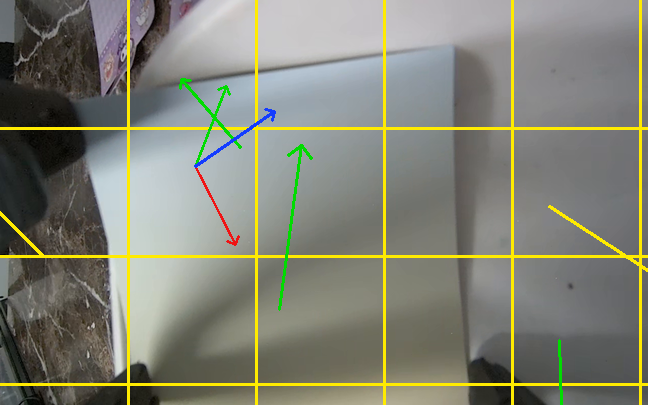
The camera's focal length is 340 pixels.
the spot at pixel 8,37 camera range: 0.460 metres
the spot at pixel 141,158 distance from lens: 0.078 metres
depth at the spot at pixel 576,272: 0.084 metres
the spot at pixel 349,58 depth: 0.073 metres
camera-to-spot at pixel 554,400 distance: 0.089 metres
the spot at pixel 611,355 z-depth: 0.082 metres
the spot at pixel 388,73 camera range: 0.074 metres
